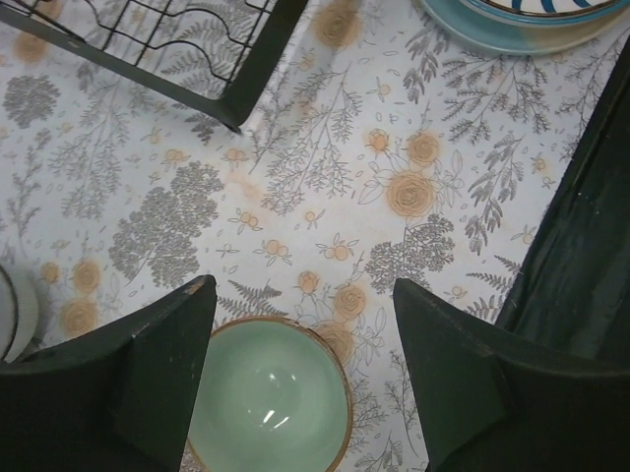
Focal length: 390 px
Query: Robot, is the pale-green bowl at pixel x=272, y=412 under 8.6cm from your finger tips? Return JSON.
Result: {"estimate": false}
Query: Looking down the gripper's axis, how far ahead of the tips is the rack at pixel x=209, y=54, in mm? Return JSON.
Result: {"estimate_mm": 291}
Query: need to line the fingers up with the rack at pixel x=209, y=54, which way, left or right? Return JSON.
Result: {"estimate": "left"}
